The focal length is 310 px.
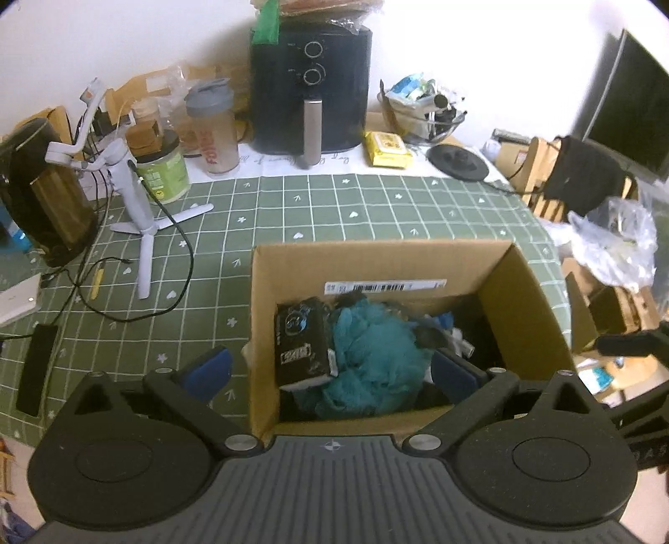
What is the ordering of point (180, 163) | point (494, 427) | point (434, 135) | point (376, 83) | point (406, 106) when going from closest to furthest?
point (494, 427), point (180, 163), point (406, 106), point (434, 135), point (376, 83)

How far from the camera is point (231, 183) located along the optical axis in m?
0.572

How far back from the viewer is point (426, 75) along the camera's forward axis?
607 millimetres

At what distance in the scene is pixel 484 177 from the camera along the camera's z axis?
0.630 meters

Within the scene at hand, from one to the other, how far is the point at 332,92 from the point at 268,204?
9.90 inches

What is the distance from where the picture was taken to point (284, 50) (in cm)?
43.6

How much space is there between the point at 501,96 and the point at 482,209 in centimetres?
62.3

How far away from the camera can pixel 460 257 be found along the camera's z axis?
29.0 cm

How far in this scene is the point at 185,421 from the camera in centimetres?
6.8

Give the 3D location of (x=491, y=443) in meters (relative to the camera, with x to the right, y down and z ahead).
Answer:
(0.035, 0.036, 0.055)

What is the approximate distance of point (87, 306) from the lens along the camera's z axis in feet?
1.241

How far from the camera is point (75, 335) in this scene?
13.91 inches

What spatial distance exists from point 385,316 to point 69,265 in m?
0.559

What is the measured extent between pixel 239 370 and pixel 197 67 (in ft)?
2.789

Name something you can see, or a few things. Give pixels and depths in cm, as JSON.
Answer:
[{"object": "black packet", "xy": [301, 339], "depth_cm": 25.5}, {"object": "teal fluffy cloth", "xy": [376, 347], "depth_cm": 25.8}, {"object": "open cardboard box", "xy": [522, 288], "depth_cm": 27.0}, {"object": "black air fryer", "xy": [311, 84], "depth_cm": 48.4}]

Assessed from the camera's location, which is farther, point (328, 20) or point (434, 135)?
point (434, 135)

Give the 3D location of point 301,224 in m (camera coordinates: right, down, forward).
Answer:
(-0.052, -0.090, 0.509)

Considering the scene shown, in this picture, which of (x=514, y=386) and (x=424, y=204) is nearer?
(x=514, y=386)
